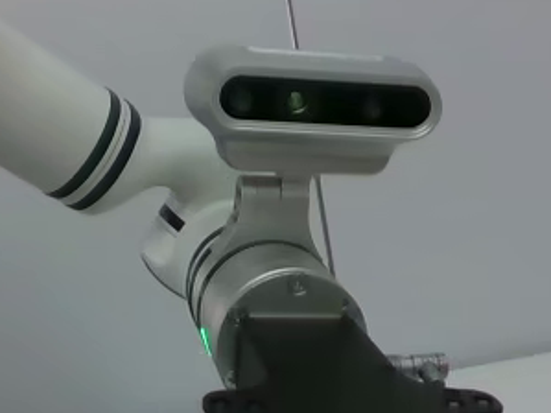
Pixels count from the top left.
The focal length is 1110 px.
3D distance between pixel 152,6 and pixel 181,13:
2.3 cm.
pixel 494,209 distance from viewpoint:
88.2 cm.
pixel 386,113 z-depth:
42.6 cm.
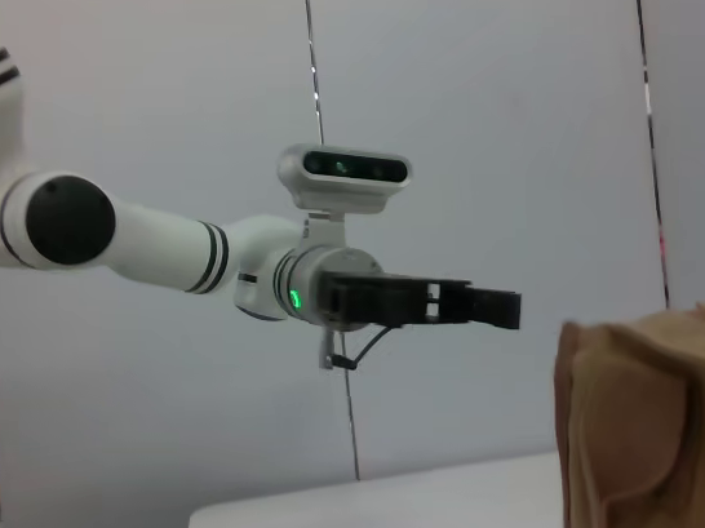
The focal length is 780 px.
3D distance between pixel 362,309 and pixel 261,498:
44.7 cm.
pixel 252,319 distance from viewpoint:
90.2 cm.
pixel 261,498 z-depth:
87.2 cm.
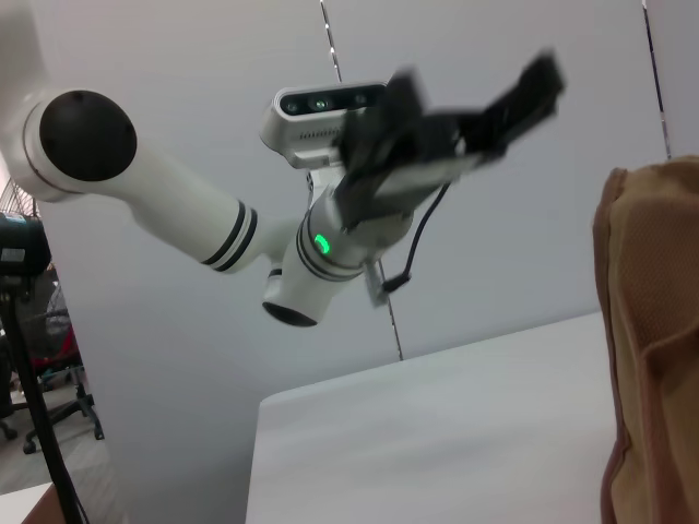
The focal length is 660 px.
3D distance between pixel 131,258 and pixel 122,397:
17.7 cm.
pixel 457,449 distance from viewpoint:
56.6 cm.
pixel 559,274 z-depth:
88.5 cm.
